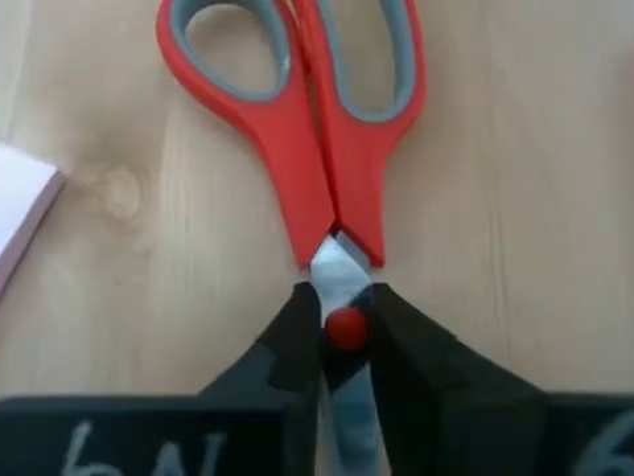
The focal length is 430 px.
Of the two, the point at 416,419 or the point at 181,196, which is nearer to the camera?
the point at 416,419

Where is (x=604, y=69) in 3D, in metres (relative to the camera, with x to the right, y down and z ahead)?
(0.073, -0.043, 0.112)

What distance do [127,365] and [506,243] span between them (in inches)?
3.59

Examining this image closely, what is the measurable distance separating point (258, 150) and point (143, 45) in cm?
4.3

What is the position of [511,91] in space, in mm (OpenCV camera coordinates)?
(49, -37, 109)

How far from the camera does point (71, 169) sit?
0.100 m

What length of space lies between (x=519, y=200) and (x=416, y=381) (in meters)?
0.058

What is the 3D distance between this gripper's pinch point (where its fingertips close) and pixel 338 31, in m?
0.072

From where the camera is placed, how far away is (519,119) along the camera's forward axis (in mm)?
108

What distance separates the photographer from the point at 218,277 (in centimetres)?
9.8

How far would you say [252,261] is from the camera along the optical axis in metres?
0.099

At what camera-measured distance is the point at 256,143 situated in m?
0.097

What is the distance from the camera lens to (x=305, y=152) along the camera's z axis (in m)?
0.097

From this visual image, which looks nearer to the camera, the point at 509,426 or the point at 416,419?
the point at 509,426

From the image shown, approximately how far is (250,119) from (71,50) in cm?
5.2

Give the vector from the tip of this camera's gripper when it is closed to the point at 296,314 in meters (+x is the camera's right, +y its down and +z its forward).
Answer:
(-0.011, -0.003, -0.019)

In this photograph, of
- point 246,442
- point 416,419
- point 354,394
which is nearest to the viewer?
point 246,442

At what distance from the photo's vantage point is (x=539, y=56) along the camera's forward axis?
111 millimetres

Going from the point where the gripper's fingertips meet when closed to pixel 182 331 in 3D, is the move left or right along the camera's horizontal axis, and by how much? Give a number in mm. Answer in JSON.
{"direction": "left", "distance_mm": 37}

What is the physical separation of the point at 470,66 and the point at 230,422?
0.106 meters

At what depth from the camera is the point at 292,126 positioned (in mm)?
98

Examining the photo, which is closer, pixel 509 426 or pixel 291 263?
pixel 509 426

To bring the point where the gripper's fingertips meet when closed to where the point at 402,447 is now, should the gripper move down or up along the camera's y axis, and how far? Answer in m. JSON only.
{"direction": "down", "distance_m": 0.018}

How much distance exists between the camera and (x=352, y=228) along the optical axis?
0.095 m

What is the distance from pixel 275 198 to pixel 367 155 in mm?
24

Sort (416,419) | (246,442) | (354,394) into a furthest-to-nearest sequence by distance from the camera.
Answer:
(354,394) > (416,419) > (246,442)

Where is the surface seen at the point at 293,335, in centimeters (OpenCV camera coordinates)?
(-0.4, 1.8, 8.0)
